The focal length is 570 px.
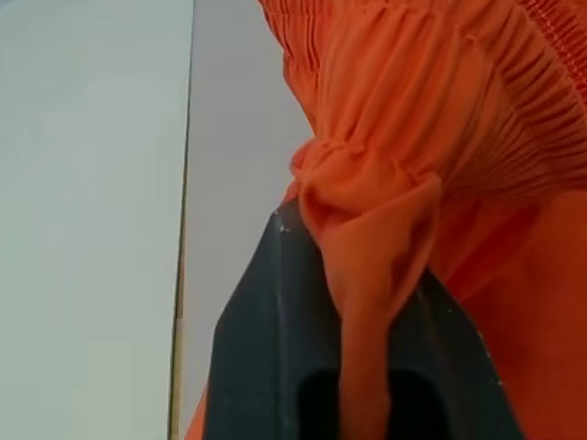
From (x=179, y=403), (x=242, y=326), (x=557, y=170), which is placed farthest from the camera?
(x=179, y=403)

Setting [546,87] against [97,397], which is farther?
[97,397]

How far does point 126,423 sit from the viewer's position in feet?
1.007

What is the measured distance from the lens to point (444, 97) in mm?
71

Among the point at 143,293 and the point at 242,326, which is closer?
the point at 242,326

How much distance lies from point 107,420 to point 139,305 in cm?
6.8

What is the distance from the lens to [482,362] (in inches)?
2.49

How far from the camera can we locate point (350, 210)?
2.59 inches

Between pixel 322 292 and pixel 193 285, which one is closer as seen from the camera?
pixel 322 292

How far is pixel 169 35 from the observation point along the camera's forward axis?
507 mm

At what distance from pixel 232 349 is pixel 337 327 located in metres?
0.012

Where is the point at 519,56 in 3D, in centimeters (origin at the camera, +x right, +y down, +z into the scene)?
(2.9, -2.1, 7.4)

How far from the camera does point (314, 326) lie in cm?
6.3

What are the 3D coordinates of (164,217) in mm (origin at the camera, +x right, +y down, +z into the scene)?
(-86, -2, 377)

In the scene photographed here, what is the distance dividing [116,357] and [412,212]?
0.999ft

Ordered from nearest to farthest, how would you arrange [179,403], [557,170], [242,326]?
[242,326]
[557,170]
[179,403]

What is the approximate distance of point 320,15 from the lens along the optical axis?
0.102 meters

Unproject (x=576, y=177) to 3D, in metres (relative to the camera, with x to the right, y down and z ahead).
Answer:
(0.044, -0.007, 0.090)

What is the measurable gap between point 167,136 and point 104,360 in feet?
0.561

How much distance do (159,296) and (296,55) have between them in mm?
258

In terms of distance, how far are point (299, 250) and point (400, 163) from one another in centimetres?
1.6

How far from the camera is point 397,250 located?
0.208 feet

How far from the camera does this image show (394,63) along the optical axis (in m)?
0.071
